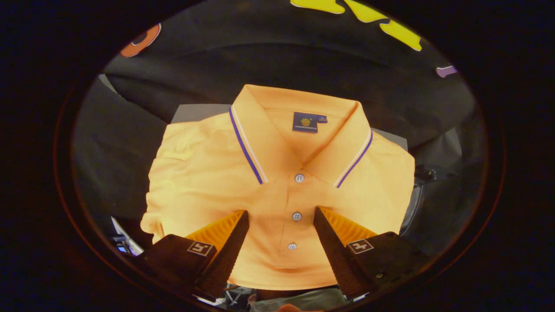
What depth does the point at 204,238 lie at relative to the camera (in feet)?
0.255

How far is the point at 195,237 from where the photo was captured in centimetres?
7.6

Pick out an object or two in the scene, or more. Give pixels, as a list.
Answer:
- folded orange polo shirt [277,182]
